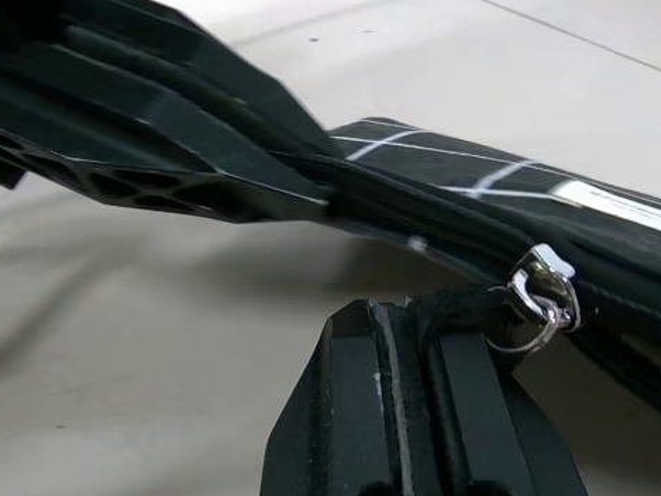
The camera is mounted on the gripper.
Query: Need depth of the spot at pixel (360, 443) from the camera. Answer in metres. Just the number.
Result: 0.060
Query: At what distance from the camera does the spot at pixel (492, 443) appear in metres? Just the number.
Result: 0.060
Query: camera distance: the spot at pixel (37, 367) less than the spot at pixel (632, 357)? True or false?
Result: false
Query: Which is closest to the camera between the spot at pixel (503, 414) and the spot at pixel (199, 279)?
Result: spot at pixel (503, 414)
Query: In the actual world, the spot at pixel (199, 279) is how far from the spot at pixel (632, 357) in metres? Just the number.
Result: 0.116
